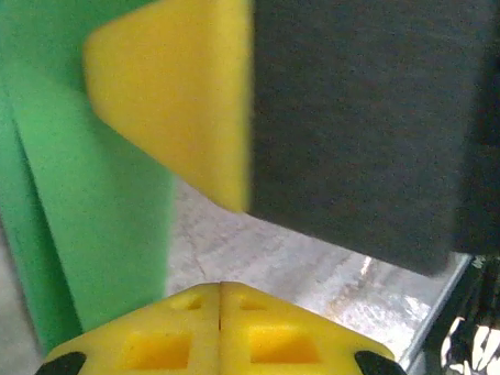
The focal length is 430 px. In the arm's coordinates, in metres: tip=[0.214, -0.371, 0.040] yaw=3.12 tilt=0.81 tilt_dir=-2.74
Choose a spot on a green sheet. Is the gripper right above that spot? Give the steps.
Green sheet: pixel (85, 208)
Going straight down, the gripper lands at: (153, 274)
Offset right in the image: about -0.018 m
Offset up in the image: about 0.022 m
Image right, in the arm's axes = (cos(yaw), sin(yaw)) = (cos(3.12), sin(3.12)) = (-1.000, 0.022)
Image up, in the arm's axes = (-sin(yaw), cos(yaw)) = (-0.022, -1.000)
Move = offset right * image right + offset up * image up = -0.018 * (-1.000, 0.022) + 0.022 * (-0.022, -1.000) = (0.018, -0.022) m
Goal = tip + move = (0.214, -0.371) + (0.018, -0.022) = (0.232, -0.393) m
Length of the move = sqrt(0.018^2 + (-0.022)^2) = 0.028 m
Lined up (within 0.02 m)? 0.028 >= 0.02, so no
